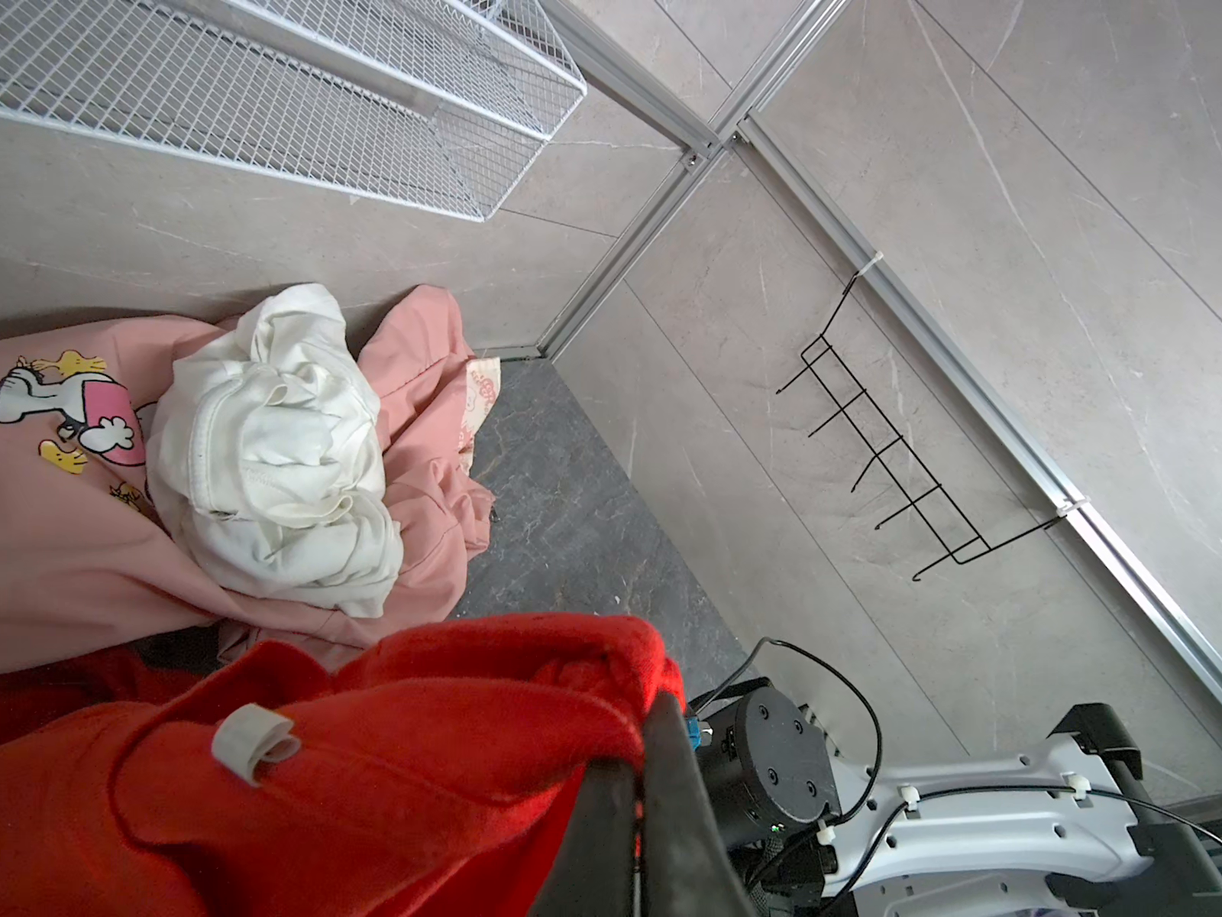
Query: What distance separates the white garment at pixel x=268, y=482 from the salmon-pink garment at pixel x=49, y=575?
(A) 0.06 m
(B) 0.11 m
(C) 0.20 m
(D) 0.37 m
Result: B
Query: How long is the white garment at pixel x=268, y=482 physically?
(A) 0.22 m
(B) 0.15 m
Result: A
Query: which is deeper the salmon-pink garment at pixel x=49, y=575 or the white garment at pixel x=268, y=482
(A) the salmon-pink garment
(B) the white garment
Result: B
